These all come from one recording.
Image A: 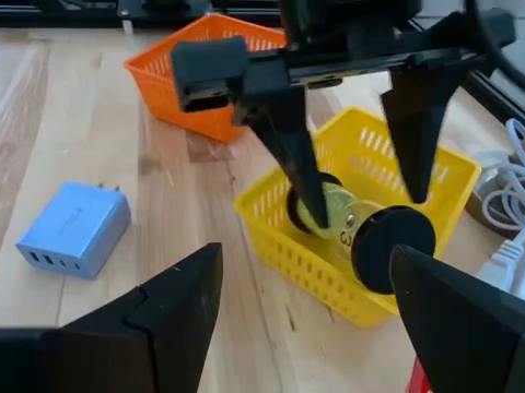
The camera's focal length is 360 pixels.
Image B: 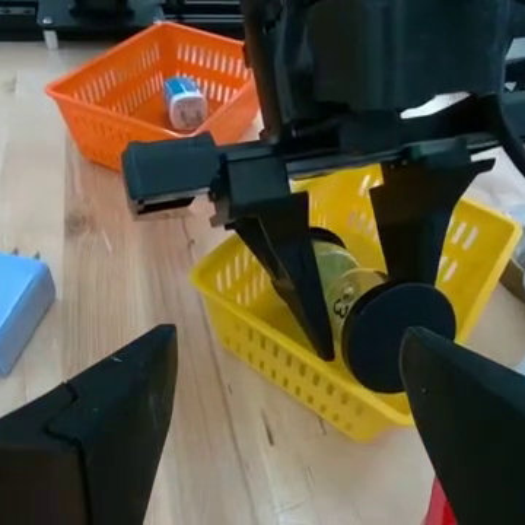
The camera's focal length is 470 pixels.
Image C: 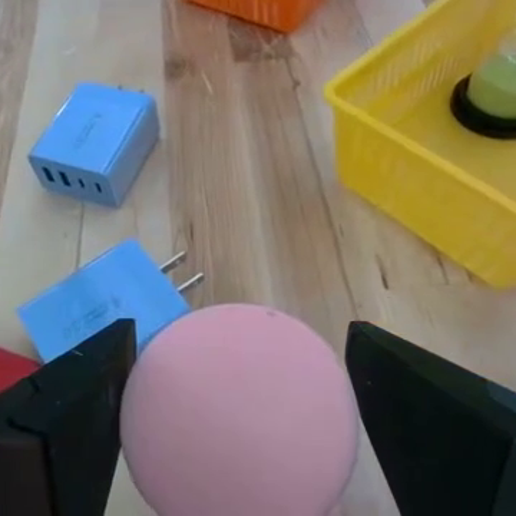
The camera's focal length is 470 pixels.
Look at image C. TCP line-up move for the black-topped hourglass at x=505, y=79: Right: 13.7 centimeters, up: 5.9 centimeters.
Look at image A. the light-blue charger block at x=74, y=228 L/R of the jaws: Left.
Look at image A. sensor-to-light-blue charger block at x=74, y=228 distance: 22.2 centimeters.
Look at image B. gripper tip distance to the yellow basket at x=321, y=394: 10.9 centimeters.
